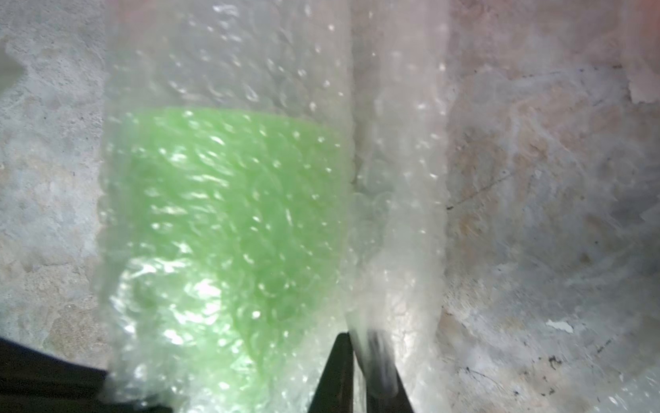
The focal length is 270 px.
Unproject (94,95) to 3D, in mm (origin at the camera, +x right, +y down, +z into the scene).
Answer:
(-167, -74, 202)

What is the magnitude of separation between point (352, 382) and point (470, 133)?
0.117 meters

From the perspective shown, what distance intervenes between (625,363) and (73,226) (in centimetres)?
34.0

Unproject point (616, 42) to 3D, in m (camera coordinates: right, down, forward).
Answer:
(0.132, -0.070, 0.109)

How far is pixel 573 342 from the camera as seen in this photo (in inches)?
4.69

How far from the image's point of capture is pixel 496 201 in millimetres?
127

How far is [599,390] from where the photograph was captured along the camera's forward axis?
117 millimetres

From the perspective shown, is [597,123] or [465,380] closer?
[597,123]

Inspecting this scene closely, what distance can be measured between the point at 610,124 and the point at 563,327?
0.299ft

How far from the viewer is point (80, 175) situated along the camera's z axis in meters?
0.208

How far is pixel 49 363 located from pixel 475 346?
16.4 centimetres

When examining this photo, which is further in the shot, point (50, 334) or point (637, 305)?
point (50, 334)

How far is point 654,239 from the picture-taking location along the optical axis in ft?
0.354

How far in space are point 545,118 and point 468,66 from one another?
0.044 metres

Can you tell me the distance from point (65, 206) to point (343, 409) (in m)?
0.249

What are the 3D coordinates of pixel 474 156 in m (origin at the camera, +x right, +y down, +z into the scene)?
(0.074, -0.024, 0.129)

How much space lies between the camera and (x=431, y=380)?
14.0 centimetres

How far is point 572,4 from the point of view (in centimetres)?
11.4

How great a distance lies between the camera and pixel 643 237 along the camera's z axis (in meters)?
0.109

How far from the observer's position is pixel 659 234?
10.7 cm
